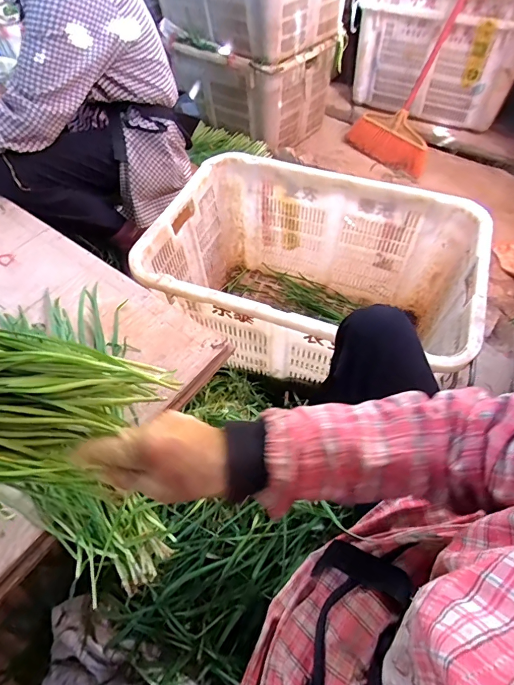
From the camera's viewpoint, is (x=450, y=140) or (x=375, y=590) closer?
(x=375, y=590)

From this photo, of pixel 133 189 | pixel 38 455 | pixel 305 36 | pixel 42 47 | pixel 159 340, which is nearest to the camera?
pixel 38 455

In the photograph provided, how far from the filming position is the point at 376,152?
150.0cm

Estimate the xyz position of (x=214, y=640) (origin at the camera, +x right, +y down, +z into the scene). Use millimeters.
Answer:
(-60, 422, 552)

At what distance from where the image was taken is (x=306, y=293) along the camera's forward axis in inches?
45.19

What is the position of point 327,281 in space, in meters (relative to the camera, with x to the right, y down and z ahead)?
(0.208, -0.180, 1.148)

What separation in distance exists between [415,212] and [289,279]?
1.317 feet

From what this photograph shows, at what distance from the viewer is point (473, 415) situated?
327 mm

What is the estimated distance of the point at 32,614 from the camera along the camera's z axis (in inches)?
29.04

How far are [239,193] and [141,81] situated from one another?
331 mm

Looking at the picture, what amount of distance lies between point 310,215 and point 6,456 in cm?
88.2

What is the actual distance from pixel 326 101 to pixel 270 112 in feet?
1.129

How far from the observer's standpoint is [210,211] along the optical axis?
3.316ft

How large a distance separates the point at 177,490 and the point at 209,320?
527mm

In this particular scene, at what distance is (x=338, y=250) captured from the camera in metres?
1.061

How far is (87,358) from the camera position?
34.5cm

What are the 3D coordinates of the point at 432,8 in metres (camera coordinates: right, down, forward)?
(0.610, -1.164, 1.360)

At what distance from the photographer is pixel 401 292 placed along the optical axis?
42.49 inches

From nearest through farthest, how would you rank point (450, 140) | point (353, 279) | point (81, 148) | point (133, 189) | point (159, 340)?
point (159, 340)
point (81, 148)
point (133, 189)
point (353, 279)
point (450, 140)

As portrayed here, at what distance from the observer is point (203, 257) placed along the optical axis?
3.418 feet

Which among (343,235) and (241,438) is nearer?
(241,438)

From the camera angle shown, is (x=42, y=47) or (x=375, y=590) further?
(x=42, y=47)

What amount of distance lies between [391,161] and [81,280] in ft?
4.266
